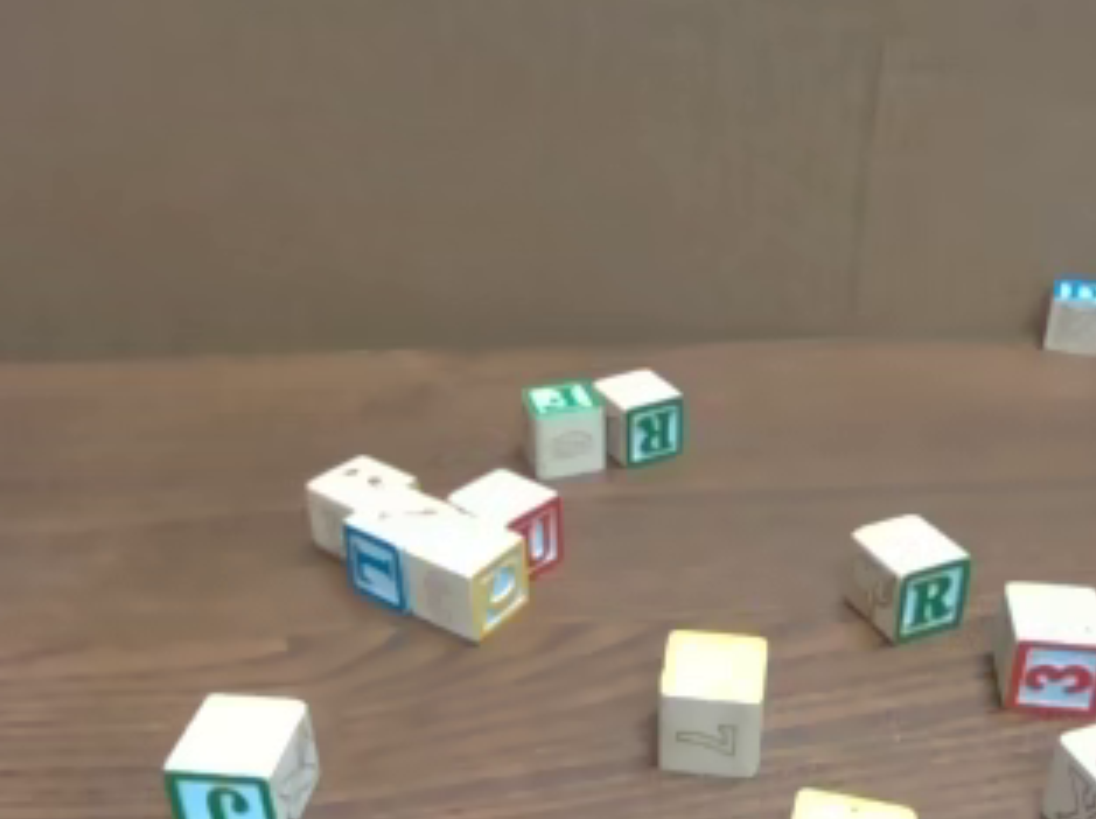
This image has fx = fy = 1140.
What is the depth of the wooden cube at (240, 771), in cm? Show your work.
True span ≈ 4.1 cm
Endpoints: (165, 767), (316, 777)
Span in the image = sqrt((316 - 165)^2 + (777 - 767)^2) = 151 px
Depth = focal length * true span / span in the image = 1140 * 4.1 / 151 = 31.0 cm
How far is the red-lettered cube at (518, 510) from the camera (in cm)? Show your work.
True span ≈ 4.1 cm
Endpoints: (481, 478), (563, 550)
Span in the image = sqrt((563 - 481)^2 + (550 - 478)^2) = 109 px
Depth = focal length * true span / span in the image = 1140 * 4.1 / 109 = 42.9 cm
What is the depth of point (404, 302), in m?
0.63
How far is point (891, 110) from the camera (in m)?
0.58
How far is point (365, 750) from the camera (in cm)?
34.9
